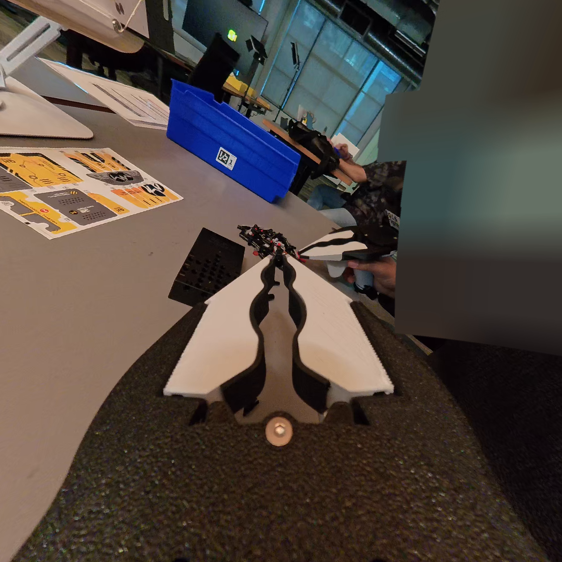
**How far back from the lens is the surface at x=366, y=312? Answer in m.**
Approx. 0.091 m.

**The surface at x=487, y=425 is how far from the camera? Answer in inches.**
Approx. 7.7 in.

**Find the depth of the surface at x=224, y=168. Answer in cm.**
Approx. 52.5 cm.

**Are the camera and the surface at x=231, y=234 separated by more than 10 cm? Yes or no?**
Yes.

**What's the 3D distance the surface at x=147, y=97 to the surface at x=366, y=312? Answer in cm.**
Approx. 85.9 cm.

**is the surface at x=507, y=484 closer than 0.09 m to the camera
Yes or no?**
No.

